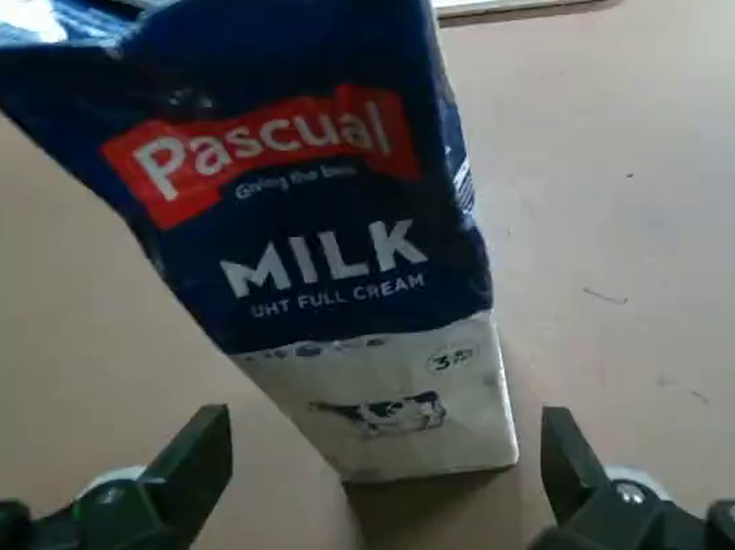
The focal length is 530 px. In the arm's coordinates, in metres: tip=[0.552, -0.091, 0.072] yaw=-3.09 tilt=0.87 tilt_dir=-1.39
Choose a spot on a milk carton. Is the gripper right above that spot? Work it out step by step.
Milk carton: at (322, 212)
Where the gripper would land: (390, 412)
Gap right in the image ≈ 0.002 m
Gap up in the image ≈ 0.007 m
Image right, in the arm's axes = (cos(yaw), sin(yaw)) = (cos(-3.09), sin(-3.09)) = (-0.999, -0.052)
Image up, in the arm's axes = (-sin(yaw), cos(yaw)) = (0.052, -0.999)
Move = gap right · image right + gap up · image up = 0.002 · (-0.999, -0.052) + 0.007 · (0.052, -0.999) = (-0.002, -0.007) m
New position = tip + move = (0.552, -0.091) + (-0.002, -0.007) = (0.550, -0.098) m
Length of the move = √((-0.002)² + (-0.007)²) = 0.007 m
Lined up (within 0.02 m)? 0.007 < 0.02, so yes
